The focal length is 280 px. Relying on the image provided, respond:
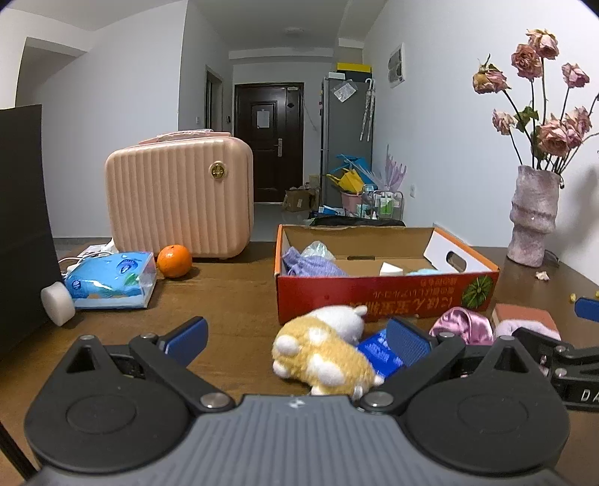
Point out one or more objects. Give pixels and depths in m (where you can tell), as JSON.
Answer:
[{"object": "white sponge", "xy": [389, 268]}, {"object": "blue wipes pack", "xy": [112, 280], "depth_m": 0.342}, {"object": "orange cardboard box", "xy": [374, 295], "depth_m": 0.335}, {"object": "dark panel", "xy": [23, 224]}, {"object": "blue tissue pack", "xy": [380, 355], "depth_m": 0.256}, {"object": "yellow-and-white plush toy", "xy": [326, 355], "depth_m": 0.222}]

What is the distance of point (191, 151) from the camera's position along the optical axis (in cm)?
45.4

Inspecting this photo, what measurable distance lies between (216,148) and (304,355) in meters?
0.380

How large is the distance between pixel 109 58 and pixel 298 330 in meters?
3.502

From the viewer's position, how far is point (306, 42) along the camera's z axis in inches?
135.21

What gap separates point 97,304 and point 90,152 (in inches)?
122.24

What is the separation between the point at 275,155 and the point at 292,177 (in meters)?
0.496

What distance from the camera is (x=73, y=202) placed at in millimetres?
2556

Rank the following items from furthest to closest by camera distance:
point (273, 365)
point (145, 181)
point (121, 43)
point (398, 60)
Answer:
point (121, 43), point (398, 60), point (145, 181), point (273, 365)

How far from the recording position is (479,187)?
105.2 centimetres

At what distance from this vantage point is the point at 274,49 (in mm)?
3696

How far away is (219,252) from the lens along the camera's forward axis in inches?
20.60

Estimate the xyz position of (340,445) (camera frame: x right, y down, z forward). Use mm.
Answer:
(8, 38, 45)

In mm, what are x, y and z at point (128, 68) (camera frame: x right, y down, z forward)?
(-1789, -1914, 2084)

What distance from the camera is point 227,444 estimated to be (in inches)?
1.72

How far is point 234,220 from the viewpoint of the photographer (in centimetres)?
50.2

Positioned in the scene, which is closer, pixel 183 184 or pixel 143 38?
pixel 183 184
